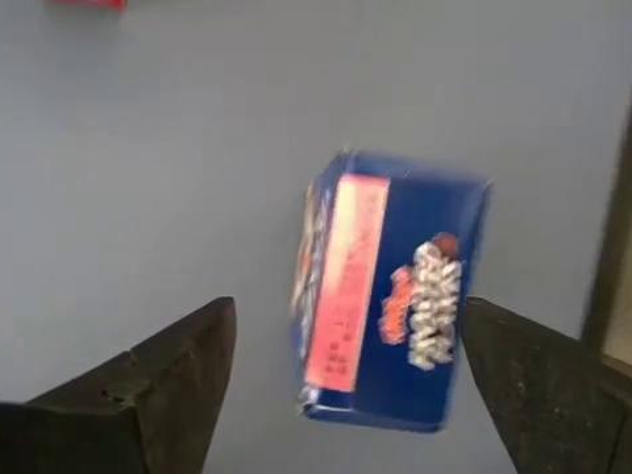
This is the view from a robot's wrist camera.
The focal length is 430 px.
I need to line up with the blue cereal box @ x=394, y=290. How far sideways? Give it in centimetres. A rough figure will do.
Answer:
1 cm right
